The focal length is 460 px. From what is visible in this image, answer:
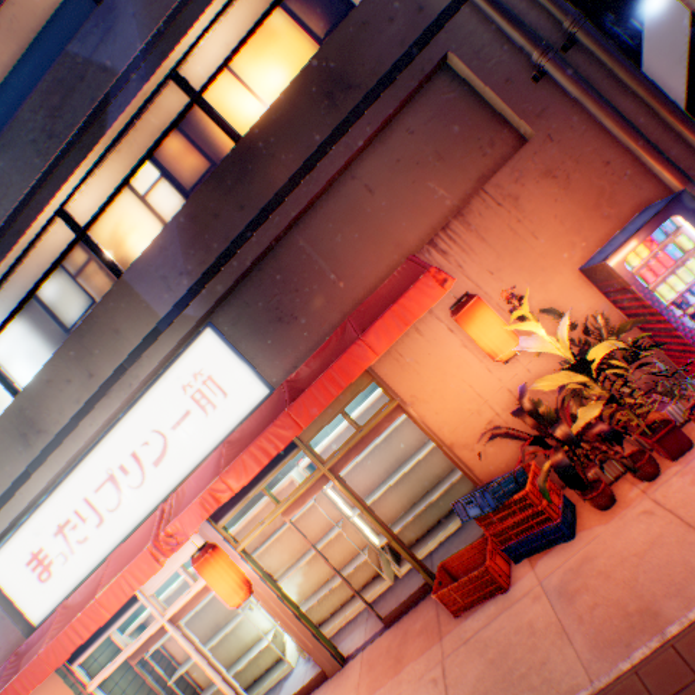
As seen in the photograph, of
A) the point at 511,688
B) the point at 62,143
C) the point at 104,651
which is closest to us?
the point at 511,688

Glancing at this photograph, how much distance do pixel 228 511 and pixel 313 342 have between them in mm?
3026

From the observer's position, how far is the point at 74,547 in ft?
25.2

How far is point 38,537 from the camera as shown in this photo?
7.76 meters

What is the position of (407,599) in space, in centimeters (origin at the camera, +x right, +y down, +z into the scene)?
(90, 386, 699)

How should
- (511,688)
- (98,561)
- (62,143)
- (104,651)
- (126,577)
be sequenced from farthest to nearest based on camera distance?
(104,651)
(98,561)
(62,143)
(126,577)
(511,688)

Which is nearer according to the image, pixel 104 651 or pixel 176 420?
pixel 176 420

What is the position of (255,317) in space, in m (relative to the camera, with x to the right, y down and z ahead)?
(-1.44, -0.45, 7.16)

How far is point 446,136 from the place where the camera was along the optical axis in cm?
669

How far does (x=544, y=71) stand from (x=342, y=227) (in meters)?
3.22

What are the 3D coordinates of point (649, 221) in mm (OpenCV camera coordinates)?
(3389, -1410, 5334)

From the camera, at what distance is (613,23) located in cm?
593

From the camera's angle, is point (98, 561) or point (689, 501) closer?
point (689, 501)

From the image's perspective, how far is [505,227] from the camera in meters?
6.38

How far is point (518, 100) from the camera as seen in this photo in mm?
6286

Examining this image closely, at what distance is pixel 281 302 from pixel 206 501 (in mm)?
3060

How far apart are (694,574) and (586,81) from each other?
5815mm

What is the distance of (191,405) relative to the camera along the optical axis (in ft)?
24.0

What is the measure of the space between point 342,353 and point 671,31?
18.5ft

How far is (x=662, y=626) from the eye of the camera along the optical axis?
3703 mm

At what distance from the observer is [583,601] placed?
452 centimetres

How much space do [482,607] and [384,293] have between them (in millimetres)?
4143

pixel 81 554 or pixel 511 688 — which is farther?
pixel 81 554
